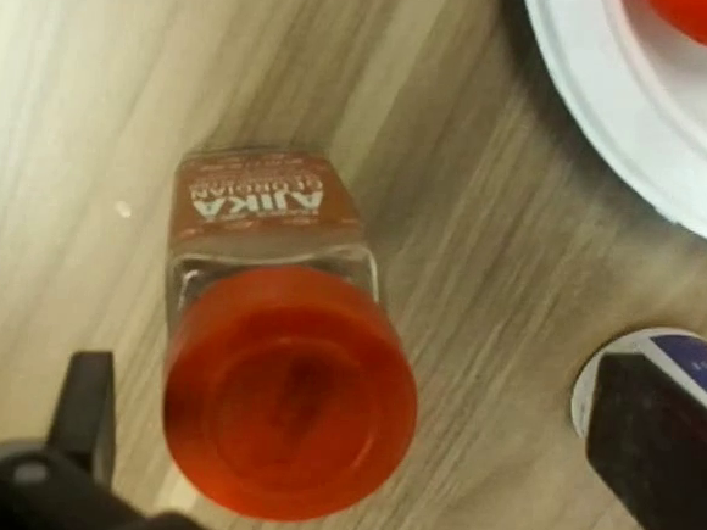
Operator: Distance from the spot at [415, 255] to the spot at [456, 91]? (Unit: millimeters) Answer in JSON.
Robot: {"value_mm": 47}
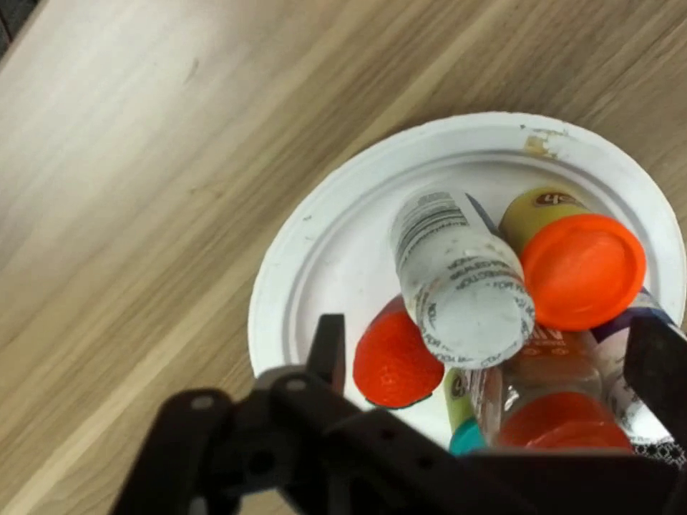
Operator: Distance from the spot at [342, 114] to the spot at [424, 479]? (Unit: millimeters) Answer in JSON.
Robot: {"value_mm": 176}
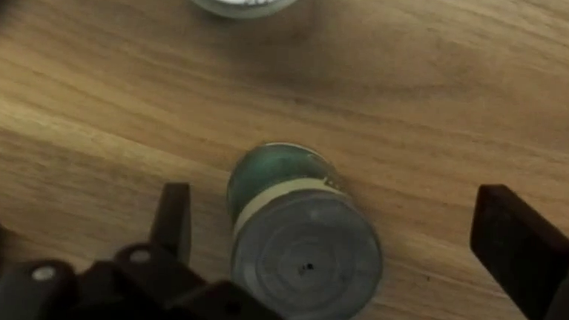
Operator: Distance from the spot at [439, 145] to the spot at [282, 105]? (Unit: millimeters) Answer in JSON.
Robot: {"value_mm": 66}
